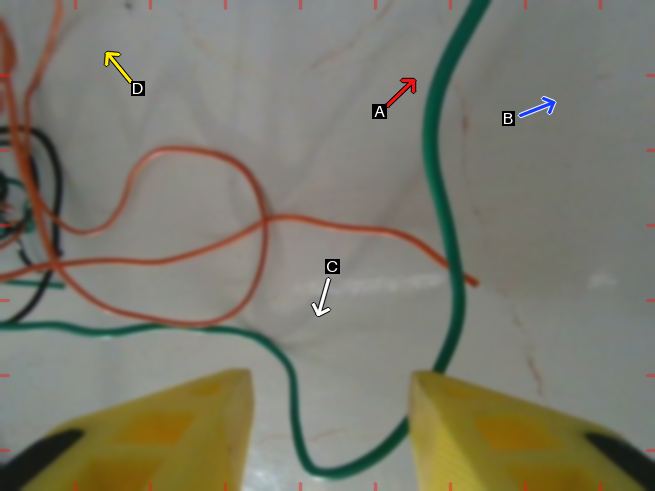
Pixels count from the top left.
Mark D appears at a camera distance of 13.6 cm.
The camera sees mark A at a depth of 10.2 cm.
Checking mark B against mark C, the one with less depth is mark B.
